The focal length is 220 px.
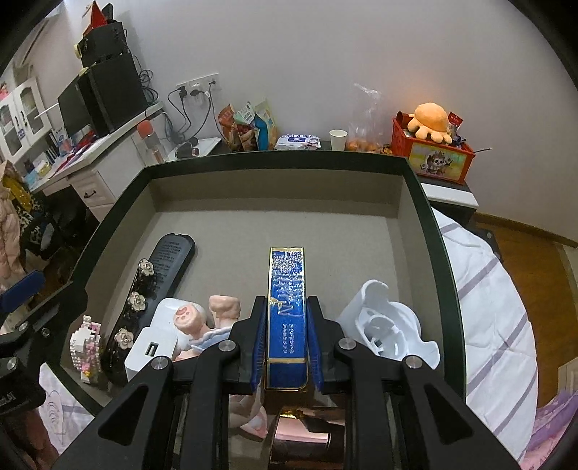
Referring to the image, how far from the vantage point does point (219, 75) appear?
75.6 cm

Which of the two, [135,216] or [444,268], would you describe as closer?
[444,268]

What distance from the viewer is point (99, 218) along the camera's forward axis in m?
0.855

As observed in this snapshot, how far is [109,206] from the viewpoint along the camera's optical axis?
775 mm

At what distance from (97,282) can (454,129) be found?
1183 millimetres

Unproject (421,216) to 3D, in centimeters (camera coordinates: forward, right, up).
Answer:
(13.7, 9.8, 2.2)

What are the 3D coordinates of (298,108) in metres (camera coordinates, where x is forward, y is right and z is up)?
(0.843, 0.063, 0.611)

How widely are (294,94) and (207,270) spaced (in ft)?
3.013

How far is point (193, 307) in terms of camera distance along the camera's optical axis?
104 mm

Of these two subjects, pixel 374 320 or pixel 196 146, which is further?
pixel 196 146

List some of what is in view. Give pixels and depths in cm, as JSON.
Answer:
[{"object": "pink figurine", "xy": [202, 321], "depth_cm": 10.1}]

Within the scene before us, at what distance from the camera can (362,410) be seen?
47 millimetres

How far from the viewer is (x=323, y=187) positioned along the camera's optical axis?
0.200 m

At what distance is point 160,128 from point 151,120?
0.276 ft

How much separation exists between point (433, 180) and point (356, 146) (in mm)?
350

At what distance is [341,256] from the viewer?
0.579ft

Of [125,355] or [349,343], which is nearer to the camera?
[349,343]

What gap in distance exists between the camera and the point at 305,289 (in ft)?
0.377
